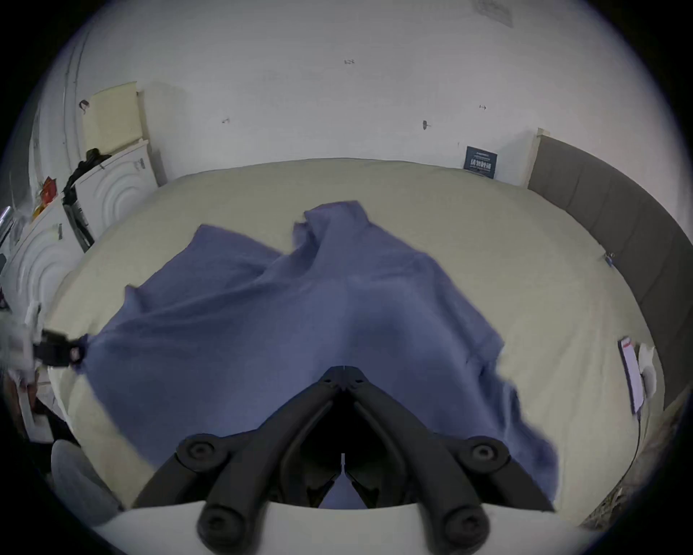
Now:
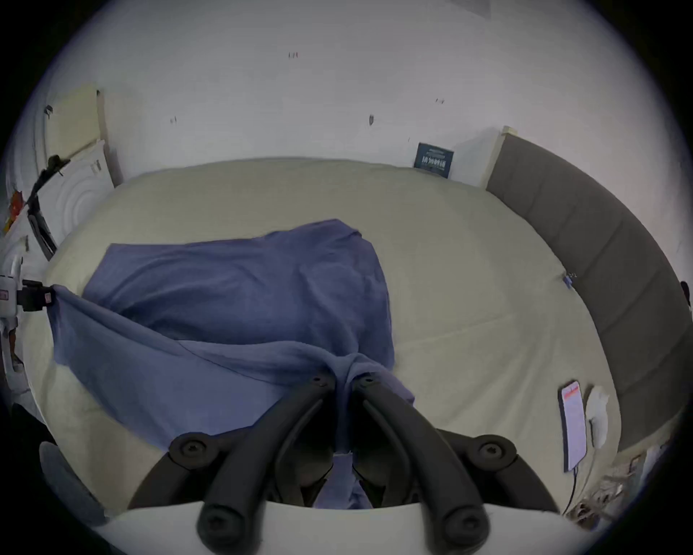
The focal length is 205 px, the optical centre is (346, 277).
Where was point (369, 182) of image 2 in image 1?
[436, 179]
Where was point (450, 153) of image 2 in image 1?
[494, 156]
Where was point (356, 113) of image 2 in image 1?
[410, 118]
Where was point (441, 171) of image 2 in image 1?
[488, 173]
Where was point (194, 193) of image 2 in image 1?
[266, 182]
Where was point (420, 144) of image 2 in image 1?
[468, 148]
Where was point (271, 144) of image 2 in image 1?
[330, 146]
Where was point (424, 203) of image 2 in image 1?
[488, 196]
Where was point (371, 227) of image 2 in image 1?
[460, 211]
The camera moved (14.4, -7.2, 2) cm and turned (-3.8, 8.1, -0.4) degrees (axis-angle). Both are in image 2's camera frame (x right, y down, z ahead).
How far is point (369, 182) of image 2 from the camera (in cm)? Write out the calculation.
Match in image 1: (436, 179)
Lens distortion: too large to triangulate
Depth: about 57.4 cm
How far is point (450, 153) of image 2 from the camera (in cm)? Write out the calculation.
Match in image 1: (494, 156)
Lens distortion: too large to triangulate
Depth: about 74.2 cm
